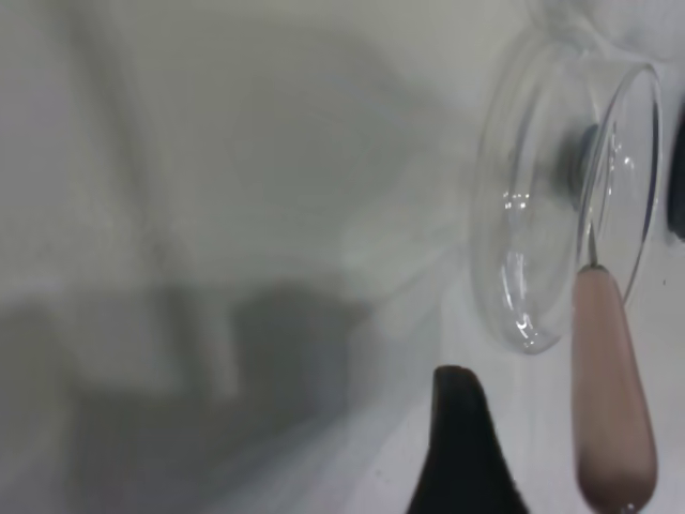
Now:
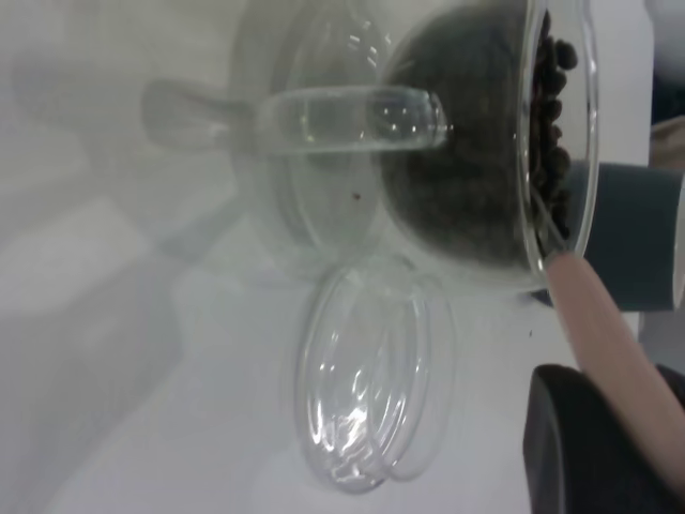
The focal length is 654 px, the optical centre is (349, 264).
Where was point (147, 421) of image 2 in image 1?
[343, 88]
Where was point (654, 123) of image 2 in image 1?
out of view
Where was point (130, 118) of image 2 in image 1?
out of view
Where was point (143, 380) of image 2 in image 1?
[350, 26]
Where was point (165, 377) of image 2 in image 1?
[371, 42]
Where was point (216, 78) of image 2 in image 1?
out of view
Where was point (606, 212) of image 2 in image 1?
out of view
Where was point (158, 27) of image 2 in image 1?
out of view
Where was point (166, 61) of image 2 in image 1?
out of view
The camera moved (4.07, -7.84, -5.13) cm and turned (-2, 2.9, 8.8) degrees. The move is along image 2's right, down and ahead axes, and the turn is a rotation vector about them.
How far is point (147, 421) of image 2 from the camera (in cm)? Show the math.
Same point in image 1: (343, 88)
Lens distortion: small
Corrected for the turn = (343, 88) rotated by (2, -2.9, -8.8) degrees = (281, 68)
Disparity in y = 68 - 421 = -353 px
Pixels from centre = 68 - 264 = -196 px
Depth = (focal length × move down - pixels from centre × move ahead) / disparity = (654 × (-7.84) - (-196) × (-5.13)) / (-353) = (-5127.36 - 1005.48) / (-353) = -6132.84 / (-353) = 17.4 cm
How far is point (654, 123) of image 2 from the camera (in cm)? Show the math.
Same point in image 1: out of view, so can't triangulate
Depth by eye ≈ 119.2 cm
